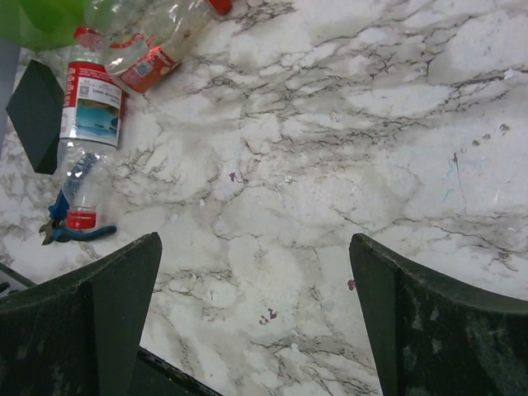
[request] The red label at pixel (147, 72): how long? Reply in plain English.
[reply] A ruler laid along the red label at pixel (147, 72) would read about 5.3 cm.
